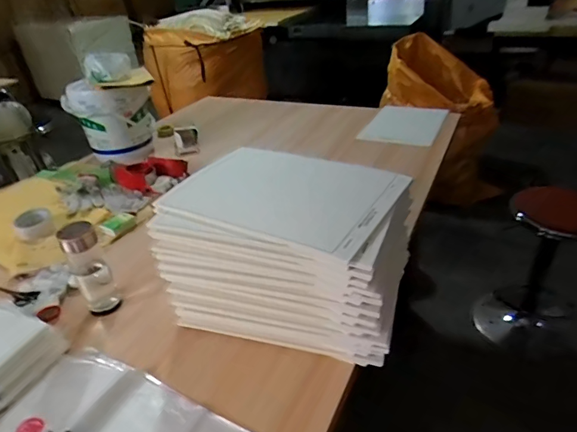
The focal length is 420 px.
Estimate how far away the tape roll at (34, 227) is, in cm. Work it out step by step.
Edge pixels: (14, 230), (53, 219)
Physical size ≈ 10.5 cm
Size in pixels = √((53 - 14)² + (230 - 219)²) = 41 px
Depth = focal length · physical size / size in pixels = 420 · 10.5 / 41 = 107.6 cm
